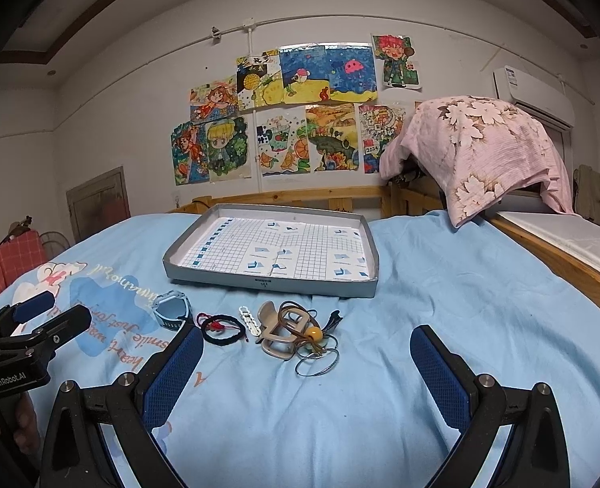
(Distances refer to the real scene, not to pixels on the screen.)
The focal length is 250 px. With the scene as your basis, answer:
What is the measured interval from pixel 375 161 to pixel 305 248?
94.4 cm

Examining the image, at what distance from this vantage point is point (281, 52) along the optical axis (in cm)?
104.8

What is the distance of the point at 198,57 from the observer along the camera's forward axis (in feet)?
3.537

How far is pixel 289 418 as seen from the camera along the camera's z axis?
0.156 metres

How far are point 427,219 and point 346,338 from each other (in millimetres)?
371

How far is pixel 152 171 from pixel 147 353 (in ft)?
4.822

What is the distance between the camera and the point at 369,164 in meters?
1.207

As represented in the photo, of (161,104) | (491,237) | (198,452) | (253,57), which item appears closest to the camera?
(198,452)

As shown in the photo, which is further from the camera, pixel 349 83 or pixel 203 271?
pixel 349 83

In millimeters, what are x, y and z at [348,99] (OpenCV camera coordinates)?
(245, -756, 1106)

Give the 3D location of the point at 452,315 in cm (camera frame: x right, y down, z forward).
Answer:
(15.6, 7.1, 20.9)

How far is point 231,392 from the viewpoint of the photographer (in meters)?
0.185

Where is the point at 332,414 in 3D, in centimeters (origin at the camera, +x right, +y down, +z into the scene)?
(2.4, 13.2, 15.6)

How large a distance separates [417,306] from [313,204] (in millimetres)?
1062

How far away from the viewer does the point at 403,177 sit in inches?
37.01

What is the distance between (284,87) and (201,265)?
1.123 m

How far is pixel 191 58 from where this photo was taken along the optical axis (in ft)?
3.545

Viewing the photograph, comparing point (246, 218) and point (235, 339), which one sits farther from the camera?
point (246, 218)

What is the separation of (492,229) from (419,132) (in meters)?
0.382

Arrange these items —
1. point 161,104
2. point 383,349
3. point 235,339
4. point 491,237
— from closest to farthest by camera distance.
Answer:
point 383,349 → point 235,339 → point 491,237 → point 161,104

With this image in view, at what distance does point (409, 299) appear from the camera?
27.1 cm

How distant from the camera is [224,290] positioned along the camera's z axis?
14.47 inches
